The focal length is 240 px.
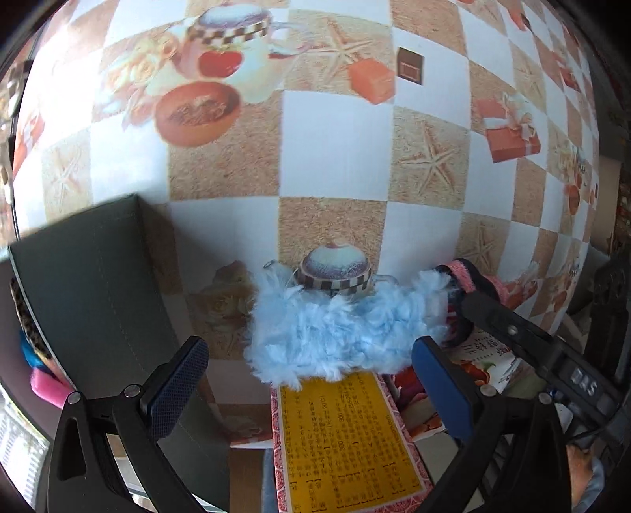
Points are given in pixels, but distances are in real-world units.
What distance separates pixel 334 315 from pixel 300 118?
0.376ft

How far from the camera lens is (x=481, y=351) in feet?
0.541

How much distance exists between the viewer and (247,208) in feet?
0.447

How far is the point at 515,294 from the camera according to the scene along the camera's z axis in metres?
0.194

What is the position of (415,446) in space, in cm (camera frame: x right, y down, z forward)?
(5.8, 9.8, 9.8)

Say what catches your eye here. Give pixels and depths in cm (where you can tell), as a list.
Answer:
- yellow carton (347, 441): 10.7 cm
- green bin (98, 284)
- blue fluff (335, 336): 13.8 cm

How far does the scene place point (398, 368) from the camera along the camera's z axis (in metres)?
0.147

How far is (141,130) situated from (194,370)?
14.3 centimetres

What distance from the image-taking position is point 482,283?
13.8 centimetres

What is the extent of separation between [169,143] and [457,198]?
19.6 cm

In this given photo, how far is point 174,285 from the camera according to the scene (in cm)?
15.0

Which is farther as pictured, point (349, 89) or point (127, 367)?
point (349, 89)

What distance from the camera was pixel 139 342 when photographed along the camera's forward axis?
0.109 meters

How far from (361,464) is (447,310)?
109mm

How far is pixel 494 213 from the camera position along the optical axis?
0.153m

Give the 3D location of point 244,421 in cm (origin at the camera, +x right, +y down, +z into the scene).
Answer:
(-7.1, 16.3, 21.7)

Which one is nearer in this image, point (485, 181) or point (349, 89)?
point (349, 89)
